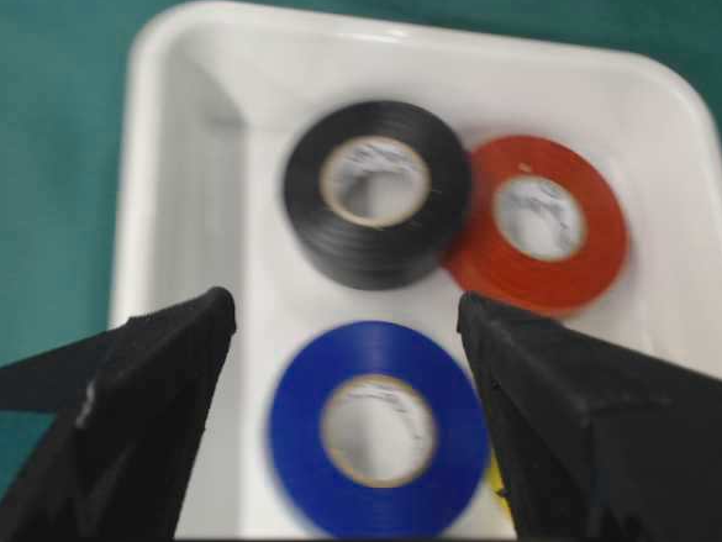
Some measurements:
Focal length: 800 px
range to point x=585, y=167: 12.7 in
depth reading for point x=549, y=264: 11.8 in
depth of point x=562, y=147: 12.8 in
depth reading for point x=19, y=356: 10.5 in
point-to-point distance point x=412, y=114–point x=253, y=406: 4.7 in
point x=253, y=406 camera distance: 10.8 in
